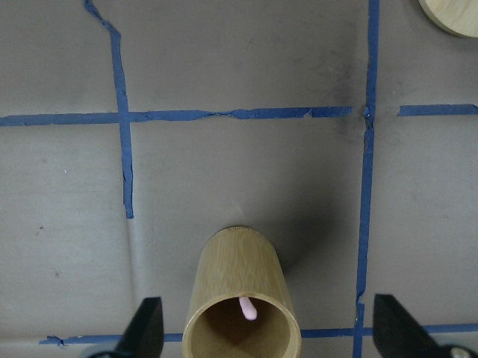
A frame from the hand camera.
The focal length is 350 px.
sideways offset of the wooden tumbler at (240, 266) from fingertips (cm): 1.3 left
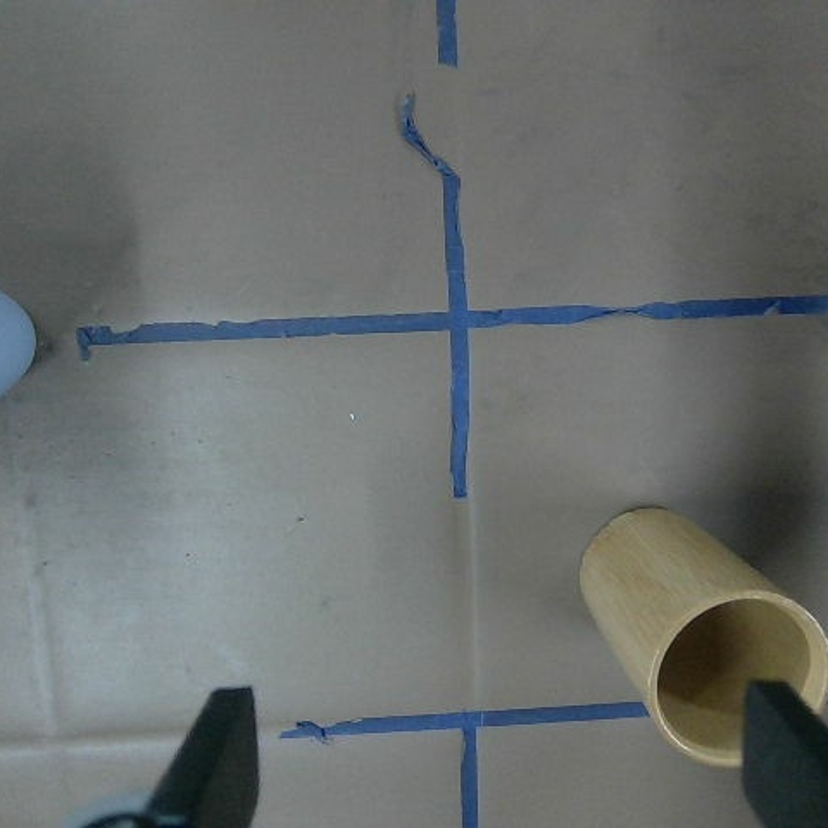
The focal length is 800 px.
sideways offset of the wooden tumbler at (671, 616) from fingertips (cm): 8.9 right
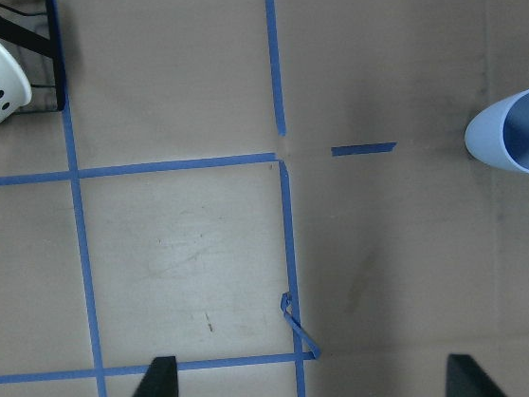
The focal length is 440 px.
sideways offset of the blue cup at (527, 133) from fingertips (cm): 25.0 right
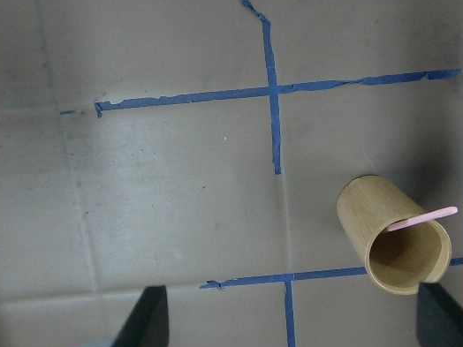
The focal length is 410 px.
sideways offset of the wooden tumbler at (404, 258) from fingertips (cm): 14.2 right
